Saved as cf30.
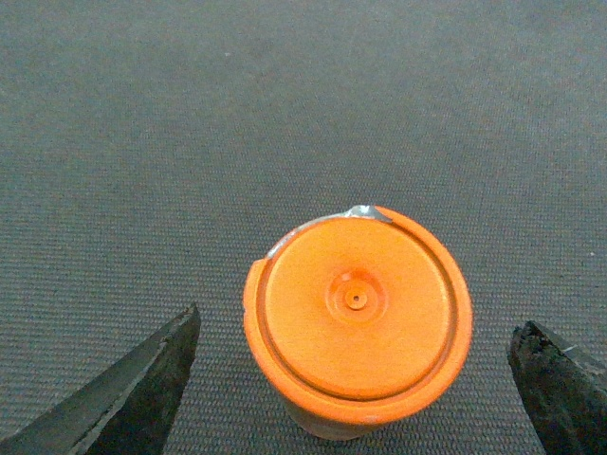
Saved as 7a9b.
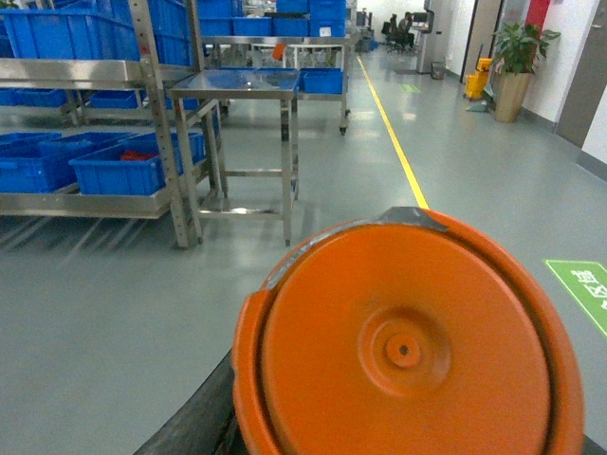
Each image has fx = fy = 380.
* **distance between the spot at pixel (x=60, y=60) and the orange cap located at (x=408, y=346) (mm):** 1737
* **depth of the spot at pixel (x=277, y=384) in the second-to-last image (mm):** 71
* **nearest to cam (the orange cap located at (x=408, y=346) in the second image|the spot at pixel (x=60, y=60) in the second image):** orange cap located at (x=408, y=346) in the second image
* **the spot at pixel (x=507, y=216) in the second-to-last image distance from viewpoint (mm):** 187
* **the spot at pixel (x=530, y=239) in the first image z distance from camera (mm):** 180
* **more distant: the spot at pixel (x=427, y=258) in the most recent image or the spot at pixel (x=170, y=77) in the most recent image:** spot at pixel (x=170, y=77) in the most recent image
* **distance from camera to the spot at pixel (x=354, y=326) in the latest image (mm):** 76
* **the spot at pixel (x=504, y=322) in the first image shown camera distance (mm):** 157
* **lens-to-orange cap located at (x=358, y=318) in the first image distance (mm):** 73
